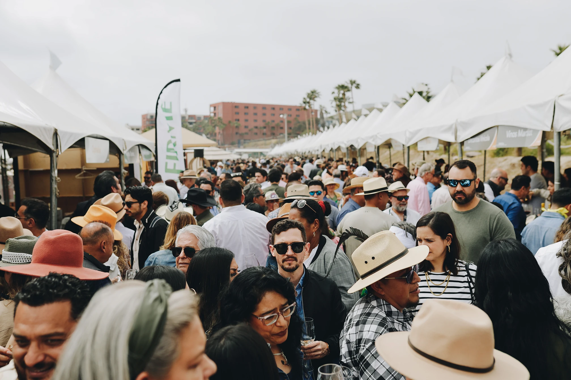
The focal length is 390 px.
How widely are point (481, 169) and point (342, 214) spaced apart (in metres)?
21.9

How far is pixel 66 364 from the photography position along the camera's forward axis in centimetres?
100

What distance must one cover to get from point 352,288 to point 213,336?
1.01 metres

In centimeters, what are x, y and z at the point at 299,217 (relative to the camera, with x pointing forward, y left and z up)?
(373, -14, -26)

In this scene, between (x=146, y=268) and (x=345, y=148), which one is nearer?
(x=146, y=268)

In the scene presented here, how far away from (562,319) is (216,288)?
6.91 ft

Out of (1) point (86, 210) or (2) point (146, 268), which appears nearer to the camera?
(2) point (146, 268)

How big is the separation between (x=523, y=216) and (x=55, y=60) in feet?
39.2

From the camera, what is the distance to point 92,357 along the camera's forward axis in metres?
0.99

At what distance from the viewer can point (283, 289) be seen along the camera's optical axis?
2182 mm

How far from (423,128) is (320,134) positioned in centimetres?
2914

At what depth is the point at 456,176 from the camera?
420cm

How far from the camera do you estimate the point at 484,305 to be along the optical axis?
2221 millimetres

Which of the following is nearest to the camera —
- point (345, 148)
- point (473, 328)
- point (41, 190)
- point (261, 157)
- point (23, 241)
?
point (473, 328)

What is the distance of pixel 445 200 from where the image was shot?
20.5ft

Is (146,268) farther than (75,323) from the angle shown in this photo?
Yes

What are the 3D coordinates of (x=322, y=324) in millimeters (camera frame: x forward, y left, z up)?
(2744, -259, -952)

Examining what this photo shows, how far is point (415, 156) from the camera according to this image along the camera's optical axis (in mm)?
36688

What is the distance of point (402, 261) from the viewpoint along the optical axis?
2324 mm

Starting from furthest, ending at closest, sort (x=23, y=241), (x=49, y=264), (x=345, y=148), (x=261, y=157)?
(x=261, y=157) > (x=345, y=148) > (x=23, y=241) > (x=49, y=264)

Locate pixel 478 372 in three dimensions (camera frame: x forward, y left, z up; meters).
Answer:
(1.50, -0.74, -0.70)

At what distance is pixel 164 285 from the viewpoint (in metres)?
1.23

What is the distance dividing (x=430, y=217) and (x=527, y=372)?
1.86 m
